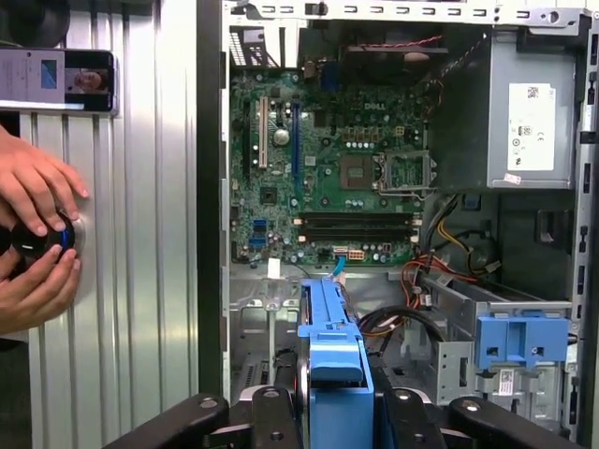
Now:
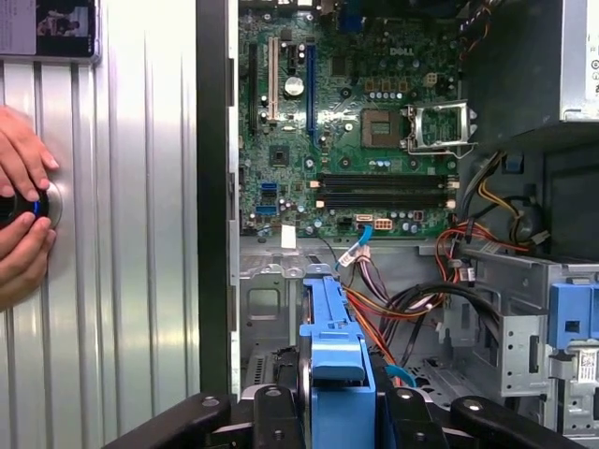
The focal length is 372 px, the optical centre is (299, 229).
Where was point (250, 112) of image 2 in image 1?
[244, 159]
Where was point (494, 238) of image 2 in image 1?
[449, 270]
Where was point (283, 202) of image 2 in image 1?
[271, 236]
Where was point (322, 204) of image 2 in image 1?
[304, 238]
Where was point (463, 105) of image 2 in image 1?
[426, 155]
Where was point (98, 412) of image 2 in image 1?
[115, 409]
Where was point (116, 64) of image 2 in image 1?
[131, 116]
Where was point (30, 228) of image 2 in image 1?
[60, 259]
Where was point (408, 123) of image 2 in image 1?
[379, 169]
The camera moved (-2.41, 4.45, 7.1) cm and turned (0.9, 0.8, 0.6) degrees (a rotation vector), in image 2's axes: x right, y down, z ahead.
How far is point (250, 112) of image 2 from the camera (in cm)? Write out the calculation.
In image 1: (244, 159)
Lens distortion: small
With the camera's turn undone = (244, 159) rotated by (-0.9, -0.8, -0.6) degrees = (238, 165)
Disparity in y = 165 − 112 = 53 px
Pixels from centre = 165 − 229 = -64 px
Depth = (focal length × move down − pixels from centre × move ahead) / disparity = (372 × 4.45 − (-64) × 7.1) / 53 = (1655.4 − (-454.4)) / 53 = 2109.8 / 53 = 39.8 cm
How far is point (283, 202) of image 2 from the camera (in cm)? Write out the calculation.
In image 1: (271, 236)
Lens distortion: small
With the camera's turn undone = (271, 236) rotated by (-0.9, -0.8, -0.6) degrees = (266, 242)
Disparity in y = 242 − 202 = 40 px
Pixels from centre = 242 − 229 = 13 px
Depth = (focal length × move down − pixels from centre × move ahead) / disparity = (372 × 4.45 − 13 × 7.1) / 40 = (1655.4 − 92.3) / 40 = 1563.1 / 40 = 39.1 cm
